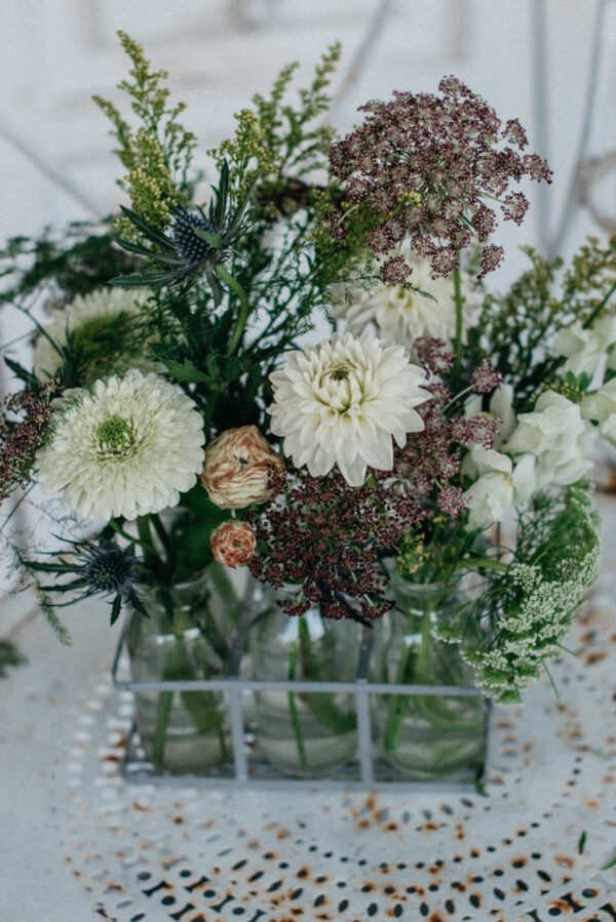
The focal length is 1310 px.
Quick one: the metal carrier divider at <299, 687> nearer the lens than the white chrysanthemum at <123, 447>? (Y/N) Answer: N
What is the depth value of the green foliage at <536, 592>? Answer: 68.5cm, roughly.
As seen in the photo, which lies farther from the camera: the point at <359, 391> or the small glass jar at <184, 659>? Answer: My answer is the small glass jar at <184, 659>.
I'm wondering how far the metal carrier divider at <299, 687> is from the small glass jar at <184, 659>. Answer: About 7.9cm.
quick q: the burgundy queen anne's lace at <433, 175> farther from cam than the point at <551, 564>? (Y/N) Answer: N
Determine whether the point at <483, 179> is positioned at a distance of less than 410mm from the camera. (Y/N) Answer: N
